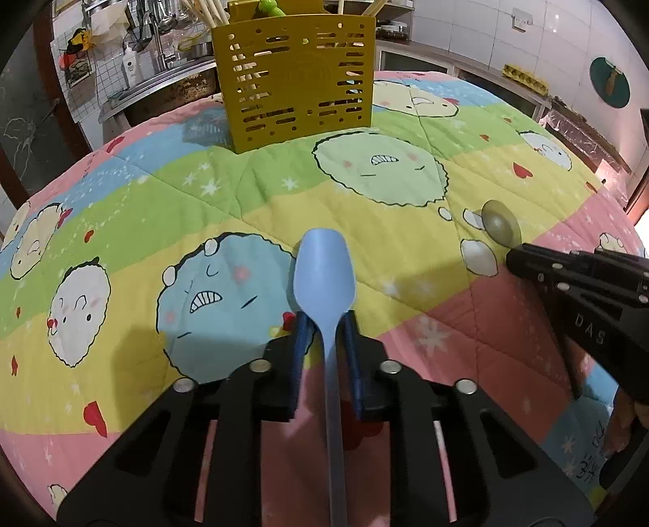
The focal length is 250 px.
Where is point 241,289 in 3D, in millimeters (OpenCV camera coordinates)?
(-46, 17, 134)

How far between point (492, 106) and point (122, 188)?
22.00 inches

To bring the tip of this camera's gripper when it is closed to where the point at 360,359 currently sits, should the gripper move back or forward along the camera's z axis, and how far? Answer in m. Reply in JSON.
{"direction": "back", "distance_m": 0.046}

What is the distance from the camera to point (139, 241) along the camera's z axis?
0.513ft

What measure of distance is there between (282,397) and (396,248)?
111 mm

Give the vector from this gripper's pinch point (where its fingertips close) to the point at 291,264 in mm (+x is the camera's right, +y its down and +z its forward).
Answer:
(-18, -31, 12)

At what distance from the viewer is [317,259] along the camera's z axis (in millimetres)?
136

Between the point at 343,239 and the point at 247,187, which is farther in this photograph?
the point at 247,187

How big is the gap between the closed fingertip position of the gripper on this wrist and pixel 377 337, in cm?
2.9

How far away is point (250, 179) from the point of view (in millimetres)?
190

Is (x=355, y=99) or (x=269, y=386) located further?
(x=355, y=99)

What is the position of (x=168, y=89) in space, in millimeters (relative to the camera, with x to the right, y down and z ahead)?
(-621, -671, 678)

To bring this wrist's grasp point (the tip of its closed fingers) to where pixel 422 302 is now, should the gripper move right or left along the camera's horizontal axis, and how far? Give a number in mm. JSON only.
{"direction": "right", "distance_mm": 54}

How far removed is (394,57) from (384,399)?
1.68 m

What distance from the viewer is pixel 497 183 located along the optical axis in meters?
0.19

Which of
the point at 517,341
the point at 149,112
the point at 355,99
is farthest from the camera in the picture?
the point at 149,112

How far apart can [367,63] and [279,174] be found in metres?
0.15

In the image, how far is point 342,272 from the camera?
0.13 m

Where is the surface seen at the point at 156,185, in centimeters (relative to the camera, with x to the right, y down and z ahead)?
(-16.2, -7.0, 19.4)

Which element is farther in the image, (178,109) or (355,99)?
(178,109)

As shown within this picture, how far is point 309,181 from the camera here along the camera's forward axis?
184 mm

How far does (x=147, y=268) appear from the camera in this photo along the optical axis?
0.468 ft

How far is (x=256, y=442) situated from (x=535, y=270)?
0.551 ft

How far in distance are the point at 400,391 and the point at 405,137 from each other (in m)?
0.24

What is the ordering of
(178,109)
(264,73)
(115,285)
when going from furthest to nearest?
(178,109)
(264,73)
(115,285)

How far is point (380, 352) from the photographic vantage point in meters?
0.09

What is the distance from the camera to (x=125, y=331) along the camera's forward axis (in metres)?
0.12
